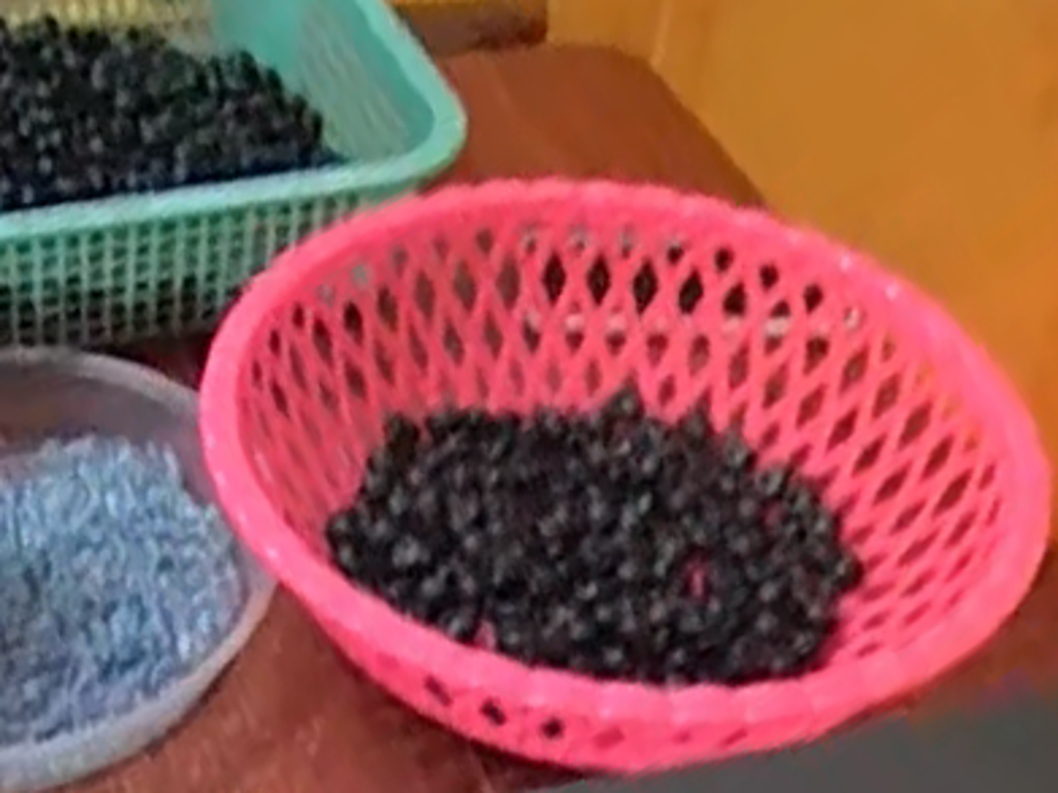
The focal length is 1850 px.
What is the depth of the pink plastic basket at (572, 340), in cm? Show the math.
Edge pixels: (209, 472), (1052, 472)
Physical span ~ 32.9 cm
Apparent span = 1052 - 209 = 843 px
Distance from the camera = focal length * physical span / apparent span = 1850 * 32.9 / 843 = 72.2 cm
